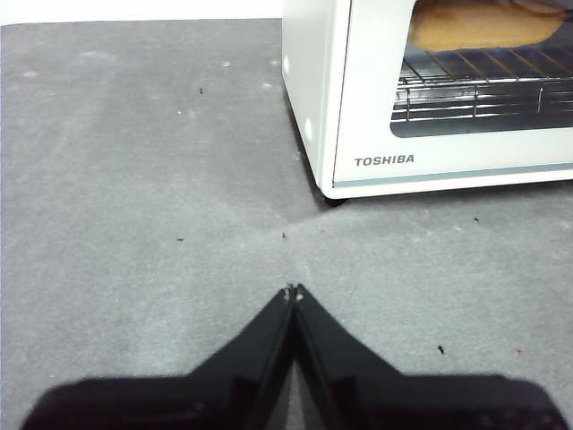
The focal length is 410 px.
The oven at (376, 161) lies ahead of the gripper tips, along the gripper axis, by 6.4 in.
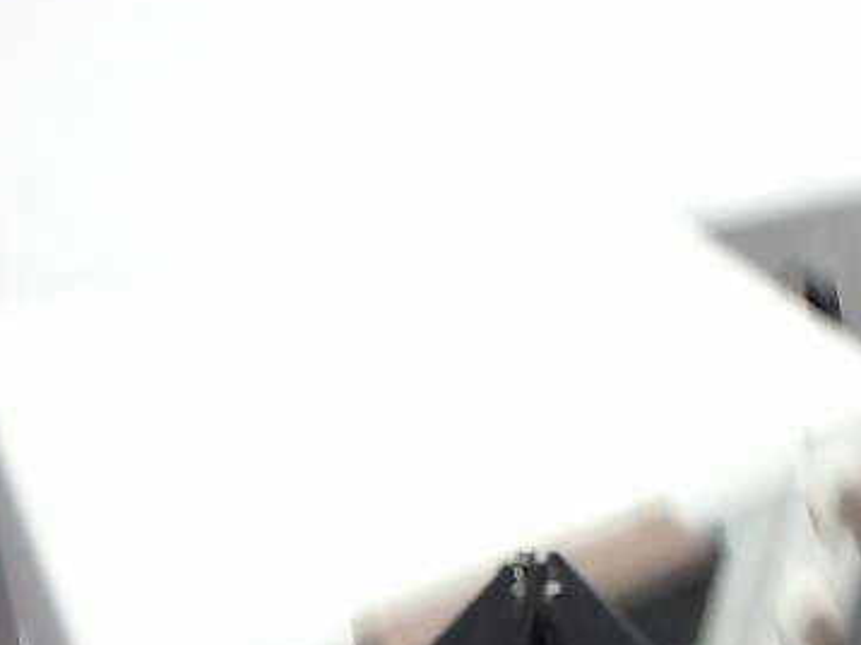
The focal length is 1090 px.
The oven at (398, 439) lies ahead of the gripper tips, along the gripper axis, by 11.0 in.
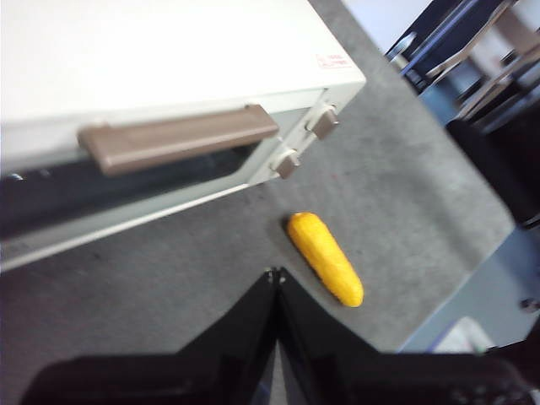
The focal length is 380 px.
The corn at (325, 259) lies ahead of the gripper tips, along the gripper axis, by 12.3 in.
